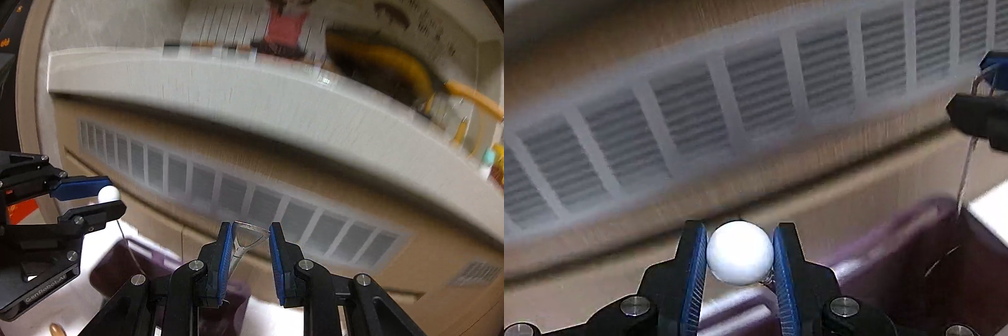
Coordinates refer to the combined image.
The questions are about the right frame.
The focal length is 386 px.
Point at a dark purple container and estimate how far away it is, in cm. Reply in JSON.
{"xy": [917, 283], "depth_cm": 19.5}
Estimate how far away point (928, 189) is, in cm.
28.5
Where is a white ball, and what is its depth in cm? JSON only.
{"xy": [740, 252], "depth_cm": 11.4}
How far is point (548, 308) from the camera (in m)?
0.256
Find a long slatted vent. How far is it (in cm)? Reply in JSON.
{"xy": [711, 107], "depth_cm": 19.7}
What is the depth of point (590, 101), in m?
0.179
